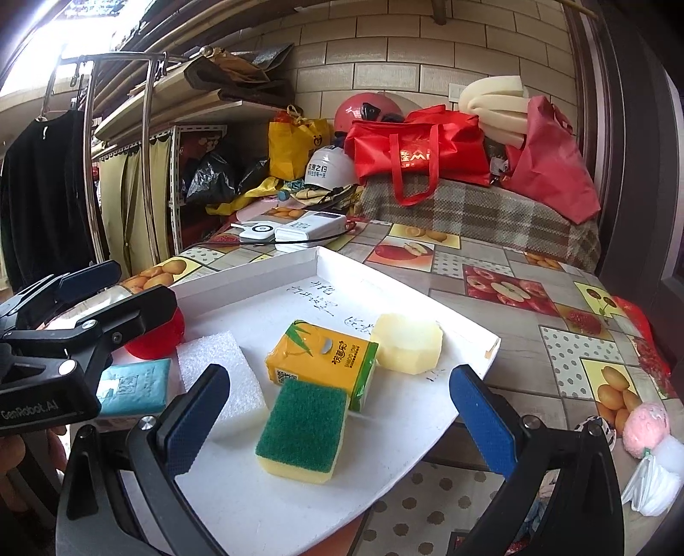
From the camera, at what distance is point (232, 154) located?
94.4cm

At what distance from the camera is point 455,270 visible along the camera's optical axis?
396mm

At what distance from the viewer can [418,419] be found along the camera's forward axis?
0.165 m

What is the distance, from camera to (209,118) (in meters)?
0.758

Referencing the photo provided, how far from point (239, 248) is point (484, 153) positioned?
2.185 feet

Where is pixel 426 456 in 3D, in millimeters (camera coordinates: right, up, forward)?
(57, -109, 141)

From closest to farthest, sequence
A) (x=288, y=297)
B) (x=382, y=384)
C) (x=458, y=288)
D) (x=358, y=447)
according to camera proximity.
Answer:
(x=358, y=447) → (x=382, y=384) → (x=288, y=297) → (x=458, y=288)

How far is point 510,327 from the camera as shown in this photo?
266 millimetres

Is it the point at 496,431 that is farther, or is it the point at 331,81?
the point at 331,81

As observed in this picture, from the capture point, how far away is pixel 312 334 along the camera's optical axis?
0.646 ft

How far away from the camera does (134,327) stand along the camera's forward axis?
8.3cm

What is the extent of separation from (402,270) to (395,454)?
0.285 meters

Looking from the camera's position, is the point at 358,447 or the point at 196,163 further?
the point at 196,163

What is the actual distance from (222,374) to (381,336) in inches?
5.40

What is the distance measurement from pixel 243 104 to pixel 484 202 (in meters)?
0.764

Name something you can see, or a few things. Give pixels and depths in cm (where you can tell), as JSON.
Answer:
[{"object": "red bag", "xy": [417, 148], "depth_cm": 59.5}, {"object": "bench", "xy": [513, 295], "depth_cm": 33.2}, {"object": "yellow tissue pack", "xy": [323, 357], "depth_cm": 17.9}, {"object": "white foam block", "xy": [232, 386]}]

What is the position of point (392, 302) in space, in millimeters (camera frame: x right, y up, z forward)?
(54, -12, 263)

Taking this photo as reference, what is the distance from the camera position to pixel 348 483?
0.404ft
